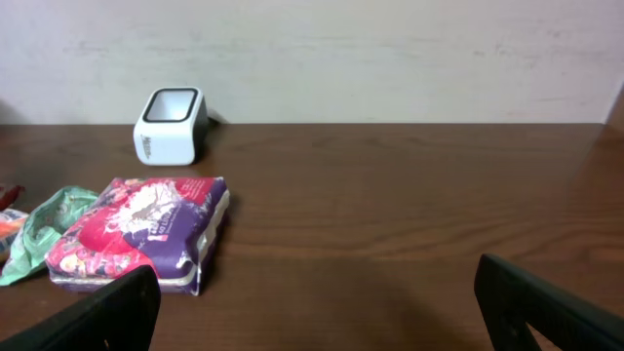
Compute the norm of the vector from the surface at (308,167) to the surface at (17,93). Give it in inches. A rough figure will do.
Roughly 22 in

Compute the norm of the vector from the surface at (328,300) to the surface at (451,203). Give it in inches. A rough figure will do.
Roughly 8 in

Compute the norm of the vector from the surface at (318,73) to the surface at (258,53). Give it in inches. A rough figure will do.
Roughly 4 in

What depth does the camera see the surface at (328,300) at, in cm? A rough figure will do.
Roughly 28 cm

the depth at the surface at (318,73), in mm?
Roughly 552 mm

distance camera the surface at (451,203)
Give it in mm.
Roughly 396 mm

